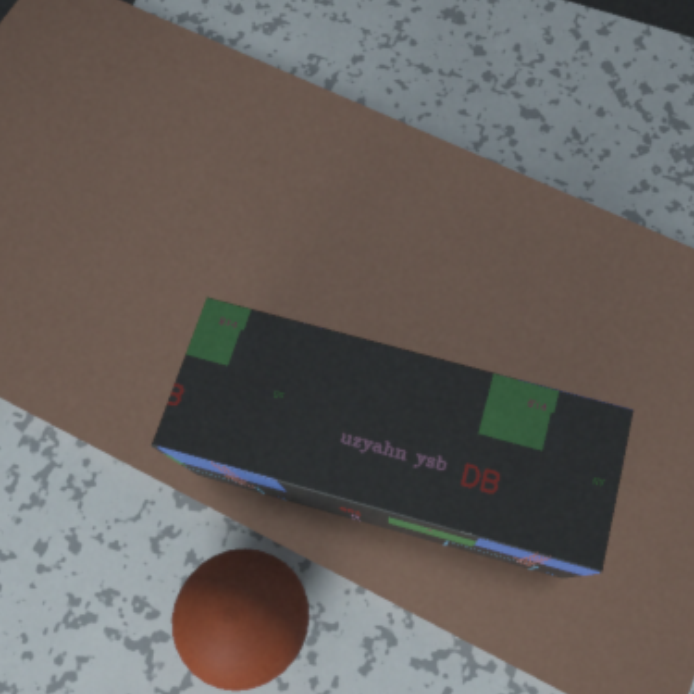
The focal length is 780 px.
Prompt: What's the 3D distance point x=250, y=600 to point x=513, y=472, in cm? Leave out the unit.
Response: 14

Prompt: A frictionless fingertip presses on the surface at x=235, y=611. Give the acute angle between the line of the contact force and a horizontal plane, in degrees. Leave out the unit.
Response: 81

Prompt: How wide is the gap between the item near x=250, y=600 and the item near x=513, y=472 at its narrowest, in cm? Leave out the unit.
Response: 3

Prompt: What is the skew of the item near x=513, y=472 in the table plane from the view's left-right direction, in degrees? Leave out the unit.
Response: 17

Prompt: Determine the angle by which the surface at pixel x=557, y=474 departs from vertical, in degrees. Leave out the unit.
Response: 90

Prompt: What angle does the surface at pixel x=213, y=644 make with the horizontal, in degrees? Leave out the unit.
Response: 23

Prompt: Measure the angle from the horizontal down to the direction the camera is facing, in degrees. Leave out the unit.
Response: 72

